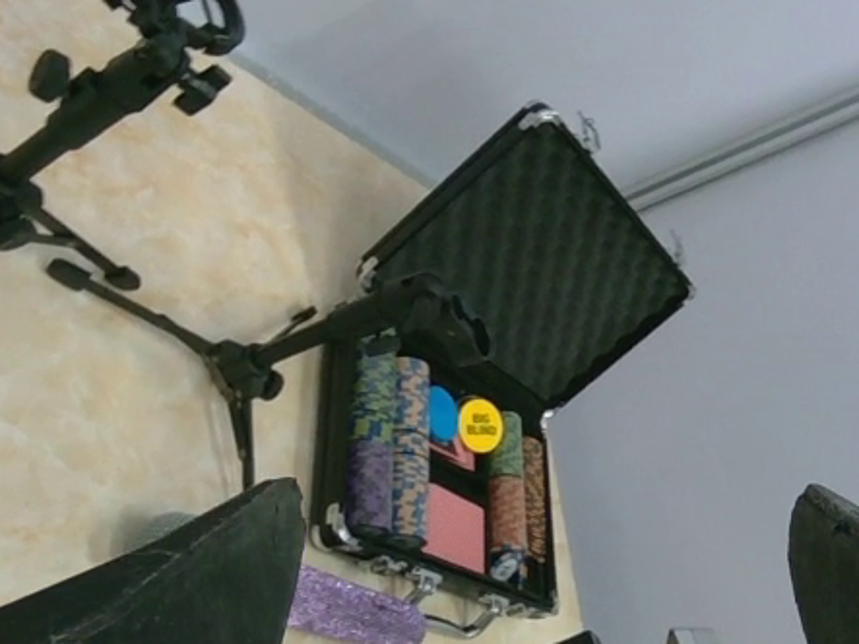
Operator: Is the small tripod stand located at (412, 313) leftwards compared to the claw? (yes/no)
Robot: yes
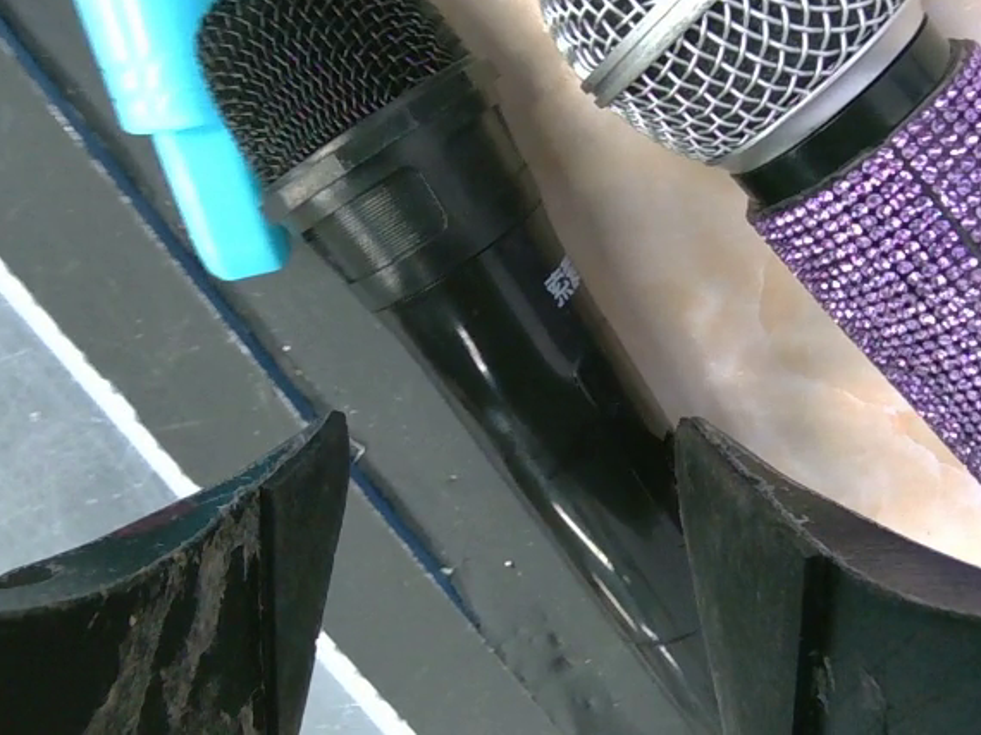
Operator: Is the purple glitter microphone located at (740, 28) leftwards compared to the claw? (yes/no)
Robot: no
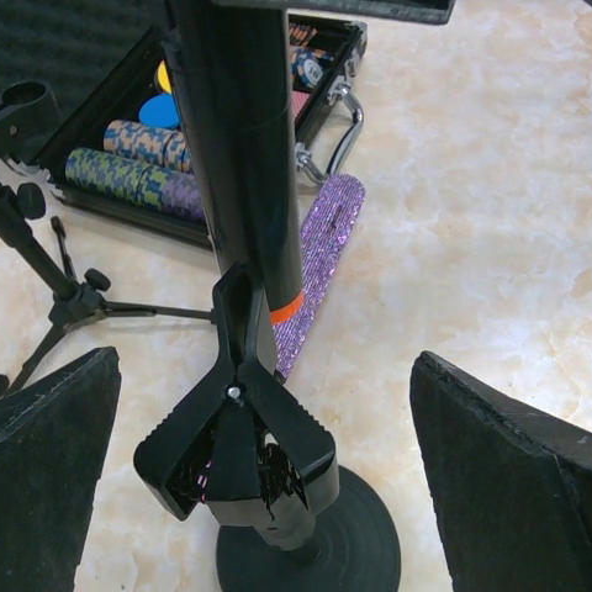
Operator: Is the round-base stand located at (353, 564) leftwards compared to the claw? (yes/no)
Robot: no
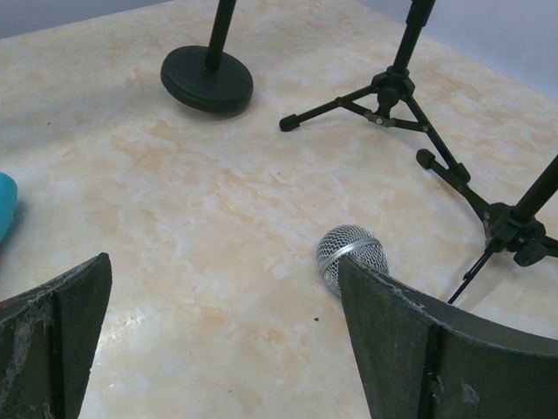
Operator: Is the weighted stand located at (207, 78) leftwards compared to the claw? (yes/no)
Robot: yes
